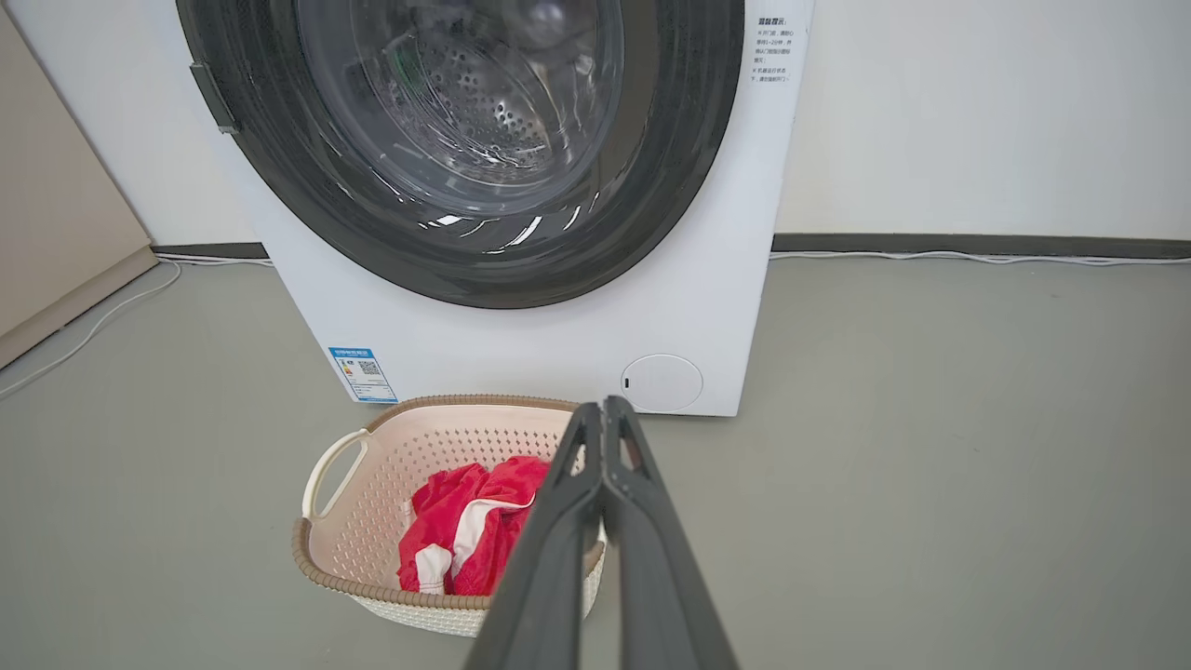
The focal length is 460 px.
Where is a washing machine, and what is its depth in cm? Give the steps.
Position in the image: (502, 159)
Edge pixels: (245, 207), (776, 207)
Size in pixels = 776 - 245 = 531 px
Real size ~ 58.0 cm
Depth = focal length * real size / size in pixels = 460 * 58.0 / 531 = 50.2 cm
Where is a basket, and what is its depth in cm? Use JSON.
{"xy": [448, 431], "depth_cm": 54.6}
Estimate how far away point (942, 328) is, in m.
0.75
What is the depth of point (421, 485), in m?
0.56
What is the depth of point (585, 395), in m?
0.65
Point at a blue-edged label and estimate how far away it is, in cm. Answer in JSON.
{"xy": [357, 364], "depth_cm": 66.1}
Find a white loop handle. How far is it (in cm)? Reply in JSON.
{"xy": [357, 435], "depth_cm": 48.3}
